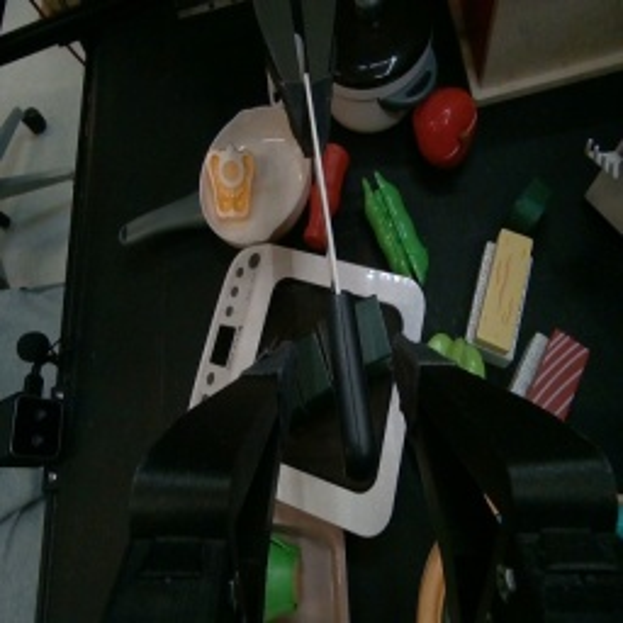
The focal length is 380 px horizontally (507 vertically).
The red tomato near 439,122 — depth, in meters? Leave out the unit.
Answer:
0.34
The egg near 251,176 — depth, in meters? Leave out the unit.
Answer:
0.39
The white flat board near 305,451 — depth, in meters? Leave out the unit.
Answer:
0.29
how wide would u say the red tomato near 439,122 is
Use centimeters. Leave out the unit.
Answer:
5
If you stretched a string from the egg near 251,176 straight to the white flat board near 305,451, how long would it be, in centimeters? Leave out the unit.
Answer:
22
